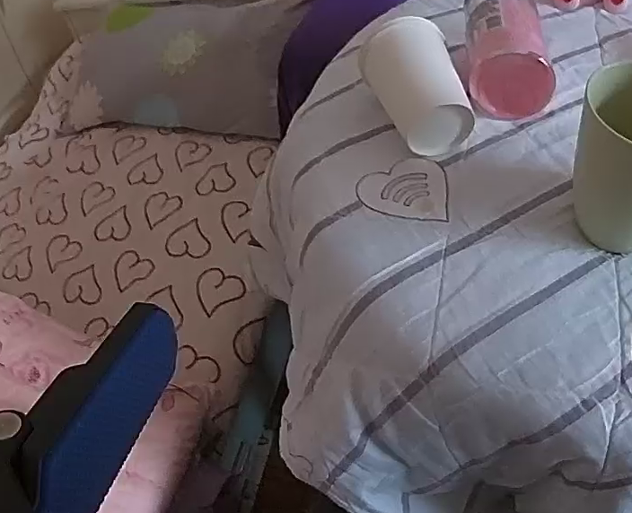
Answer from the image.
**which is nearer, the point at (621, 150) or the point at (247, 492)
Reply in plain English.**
The point at (621, 150) is closest.

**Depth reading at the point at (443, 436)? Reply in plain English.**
32.1 cm or so.

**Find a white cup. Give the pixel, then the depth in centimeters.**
(418, 85), 36.7 cm

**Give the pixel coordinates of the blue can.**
No blue can in view, so I can't say.

